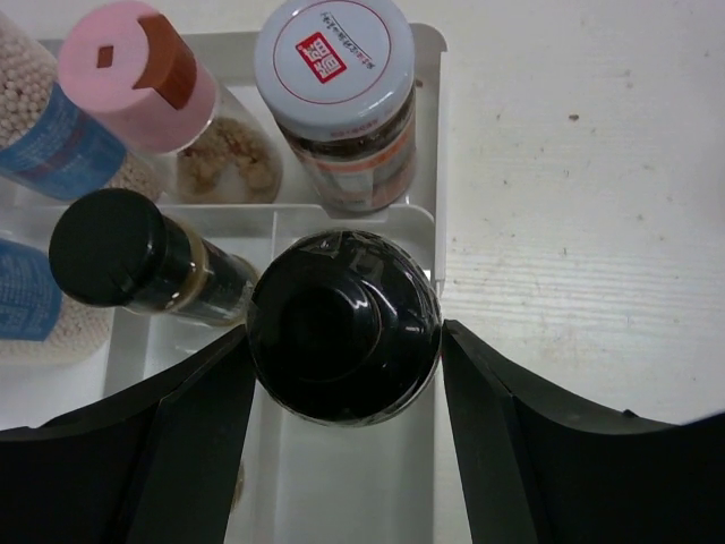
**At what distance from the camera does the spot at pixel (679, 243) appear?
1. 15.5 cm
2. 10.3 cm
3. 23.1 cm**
3.

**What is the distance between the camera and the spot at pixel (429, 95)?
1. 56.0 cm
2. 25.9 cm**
2.

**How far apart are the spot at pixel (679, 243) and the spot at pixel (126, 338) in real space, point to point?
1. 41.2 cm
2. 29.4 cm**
2.

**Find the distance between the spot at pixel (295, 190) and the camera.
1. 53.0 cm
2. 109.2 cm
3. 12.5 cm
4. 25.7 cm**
4.

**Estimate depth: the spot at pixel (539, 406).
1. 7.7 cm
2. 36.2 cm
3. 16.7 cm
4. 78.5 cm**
1.

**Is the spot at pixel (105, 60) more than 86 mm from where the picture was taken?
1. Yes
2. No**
1.

